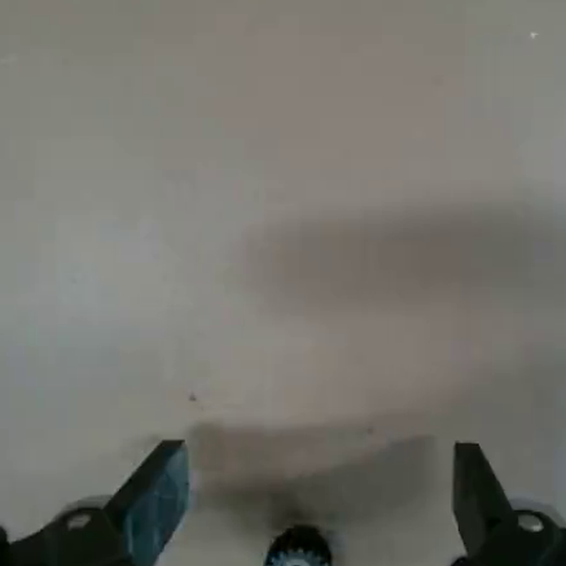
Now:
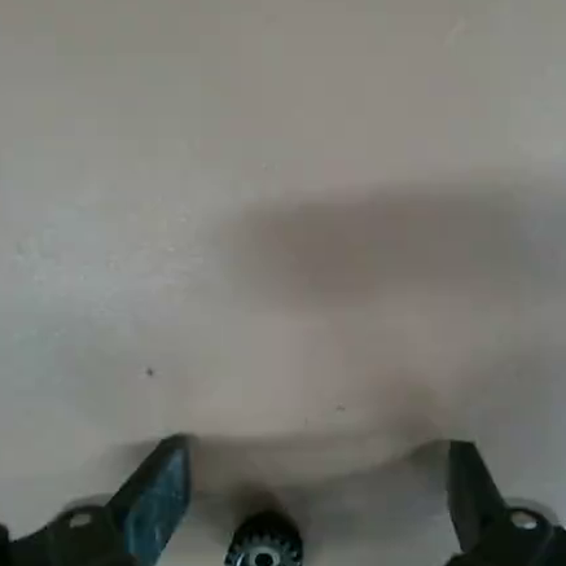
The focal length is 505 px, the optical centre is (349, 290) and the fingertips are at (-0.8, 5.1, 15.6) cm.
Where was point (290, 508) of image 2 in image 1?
[319, 522]
